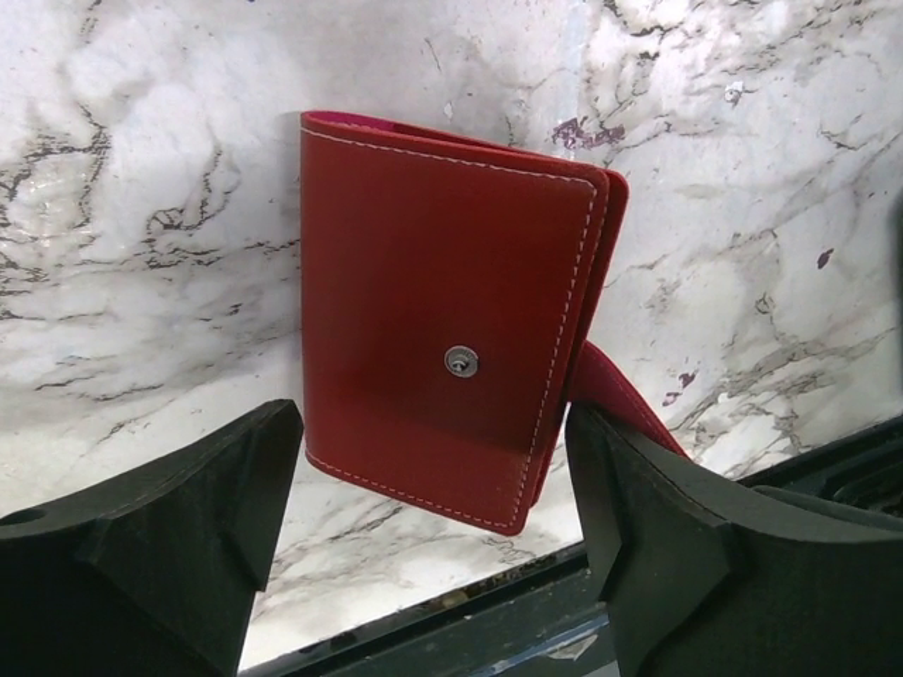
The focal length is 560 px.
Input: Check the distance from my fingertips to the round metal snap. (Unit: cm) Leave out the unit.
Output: 2.0
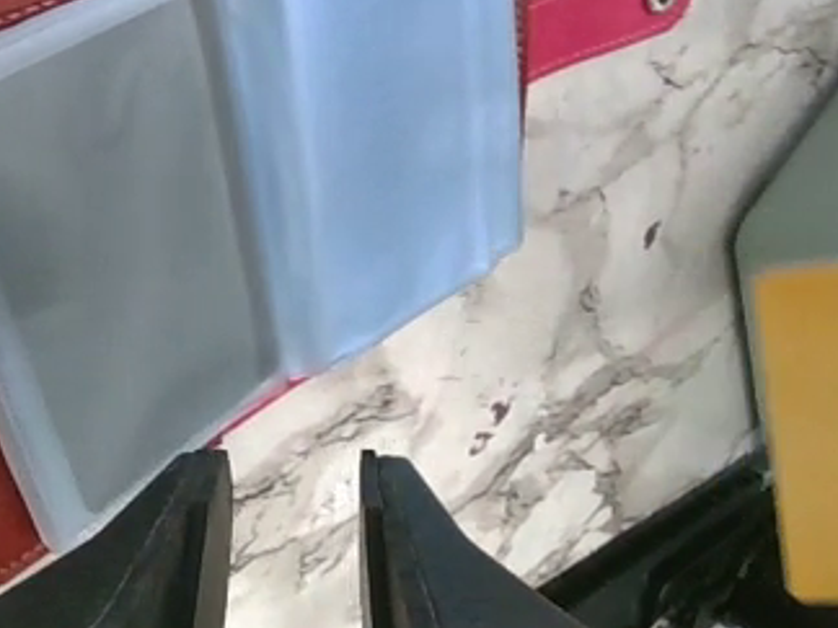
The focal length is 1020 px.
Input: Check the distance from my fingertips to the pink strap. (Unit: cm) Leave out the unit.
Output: 16.1
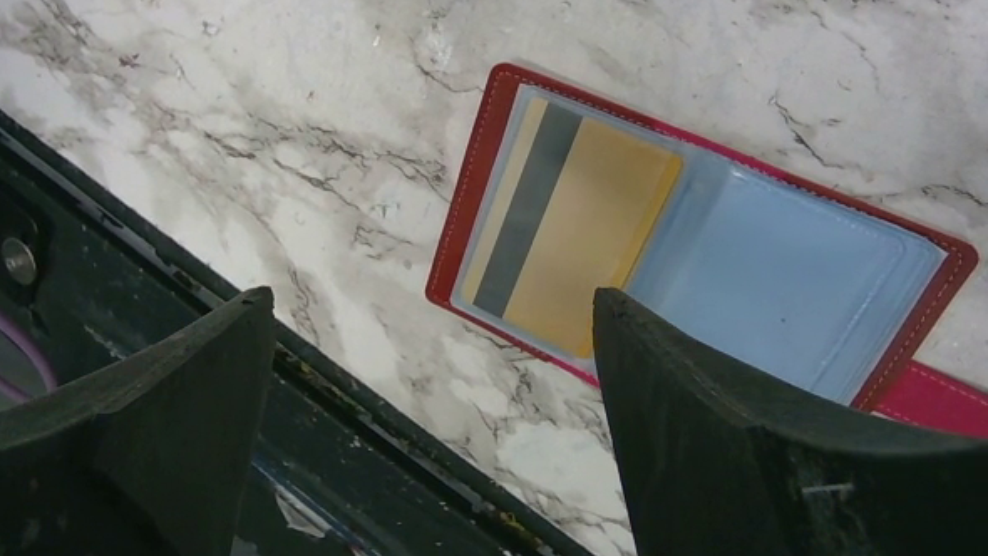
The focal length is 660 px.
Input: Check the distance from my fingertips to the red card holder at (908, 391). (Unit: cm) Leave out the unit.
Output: 16.3
